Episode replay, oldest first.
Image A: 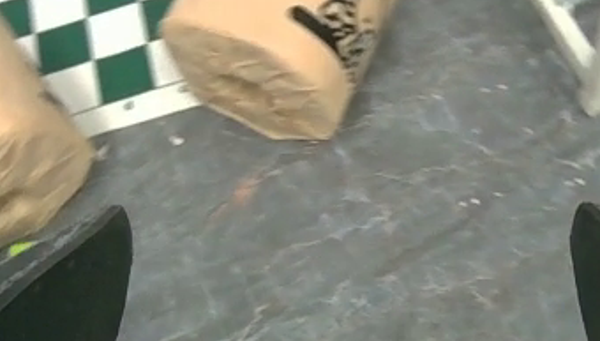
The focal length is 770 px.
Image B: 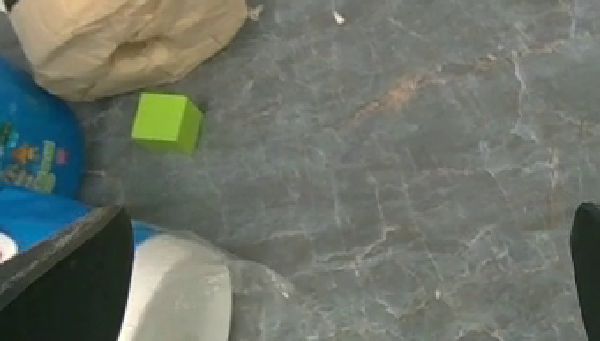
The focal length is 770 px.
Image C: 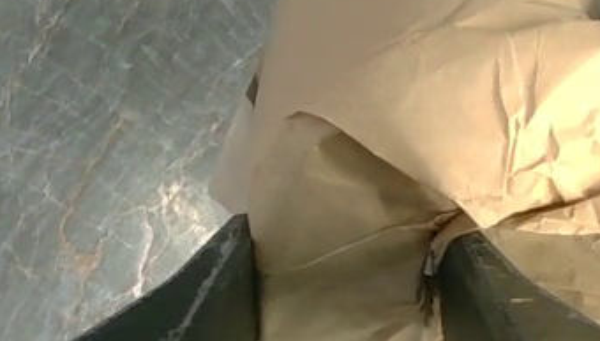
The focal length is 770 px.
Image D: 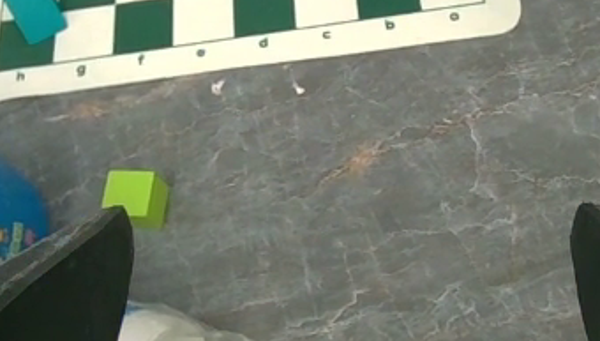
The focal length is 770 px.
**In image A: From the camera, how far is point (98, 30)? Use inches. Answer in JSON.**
{"estimate_in": 20.6}

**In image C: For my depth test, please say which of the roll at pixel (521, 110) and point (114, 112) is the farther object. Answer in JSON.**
{"estimate": "point (114, 112)"}

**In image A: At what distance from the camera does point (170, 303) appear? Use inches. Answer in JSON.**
{"estimate_in": 17.1}

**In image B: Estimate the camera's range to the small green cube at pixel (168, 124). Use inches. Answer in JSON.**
{"estimate_in": 15.3}

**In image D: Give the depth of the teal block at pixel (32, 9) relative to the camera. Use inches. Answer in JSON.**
{"estimate_in": 18.4}

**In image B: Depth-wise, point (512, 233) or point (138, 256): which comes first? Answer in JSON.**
{"estimate": "point (138, 256)"}

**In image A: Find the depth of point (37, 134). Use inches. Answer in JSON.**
{"estimate_in": 15.9}

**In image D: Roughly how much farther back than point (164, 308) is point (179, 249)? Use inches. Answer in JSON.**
{"estimate_in": 3.0}

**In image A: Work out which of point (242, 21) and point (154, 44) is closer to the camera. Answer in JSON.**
{"estimate": "point (242, 21)"}

